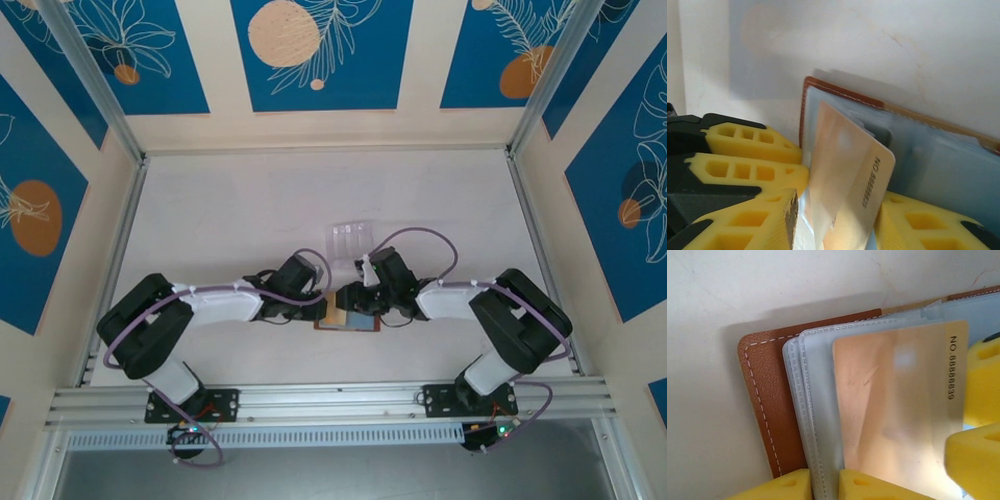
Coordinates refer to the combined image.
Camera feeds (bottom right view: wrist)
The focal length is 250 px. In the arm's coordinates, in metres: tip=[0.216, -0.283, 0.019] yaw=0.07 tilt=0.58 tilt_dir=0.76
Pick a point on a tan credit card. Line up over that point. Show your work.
Tan credit card: pixel (896, 408)
Spot straight below the gripper: (824, 481)
Gap right in the image ≈ 0.026 m
Gap up in the image ≈ 0.026 m
Image right, in the arm's axes = (cos(yaw), sin(yaw)) = (cos(0.07), sin(0.07)) = (0.998, 0.070)
Image up, in the arm's axes = (-sin(yaw), cos(yaw)) = (-0.070, 0.998)
Move = gap right × image right + gap up × image up = 0.026 × (0.998, 0.070) + 0.026 × (-0.070, 0.998) = (0.024, 0.028) m
Goal = tip + move = (0.216, -0.283) + (0.024, 0.028) = (0.240, -0.255) m
Distance to move = √(0.024² + 0.028²) = 0.037 m
Already lined up (within 0.02 m)? 0.037 ≥ 0.02, so no
